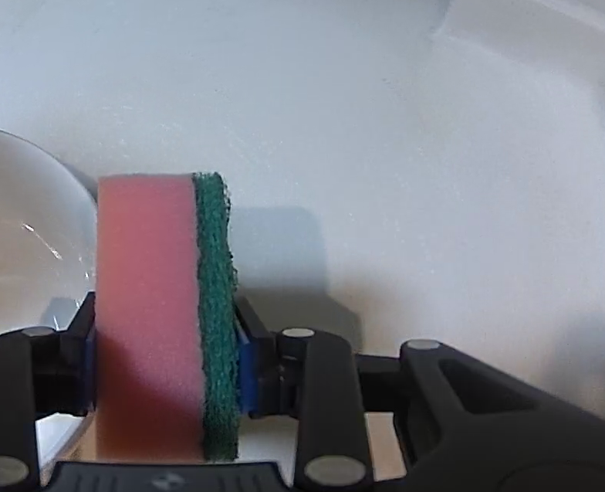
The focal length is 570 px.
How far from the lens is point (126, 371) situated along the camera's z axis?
10.8 cm

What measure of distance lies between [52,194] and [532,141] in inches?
10.93

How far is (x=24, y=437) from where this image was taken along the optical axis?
0.202ft

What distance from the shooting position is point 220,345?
114mm

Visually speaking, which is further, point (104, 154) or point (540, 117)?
point (540, 117)

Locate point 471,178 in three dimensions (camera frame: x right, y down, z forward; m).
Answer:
(0.097, -0.035, 0.315)

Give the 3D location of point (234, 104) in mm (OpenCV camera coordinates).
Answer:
(-37, -79, 314)

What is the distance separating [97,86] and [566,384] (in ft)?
1.007

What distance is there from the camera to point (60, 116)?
0.294 m

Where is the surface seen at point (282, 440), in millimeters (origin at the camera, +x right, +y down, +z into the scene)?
(-5, 78, 222)

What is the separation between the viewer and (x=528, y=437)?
68mm

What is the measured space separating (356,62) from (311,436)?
0.305 meters

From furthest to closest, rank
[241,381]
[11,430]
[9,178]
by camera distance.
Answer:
1. [9,178]
2. [241,381]
3. [11,430]

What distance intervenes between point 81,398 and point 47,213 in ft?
0.447

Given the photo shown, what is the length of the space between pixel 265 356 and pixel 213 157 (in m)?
0.205

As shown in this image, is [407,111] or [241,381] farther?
[407,111]

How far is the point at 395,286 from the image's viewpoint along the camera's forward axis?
0.280 m

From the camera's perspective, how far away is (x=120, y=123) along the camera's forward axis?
0.975 feet

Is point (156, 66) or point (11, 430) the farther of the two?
point (156, 66)

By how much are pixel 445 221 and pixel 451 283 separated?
3.5cm

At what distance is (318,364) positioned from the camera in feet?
0.295

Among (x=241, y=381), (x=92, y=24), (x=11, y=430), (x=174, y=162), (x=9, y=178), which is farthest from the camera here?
(x=92, y=24)

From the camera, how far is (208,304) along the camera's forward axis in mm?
116
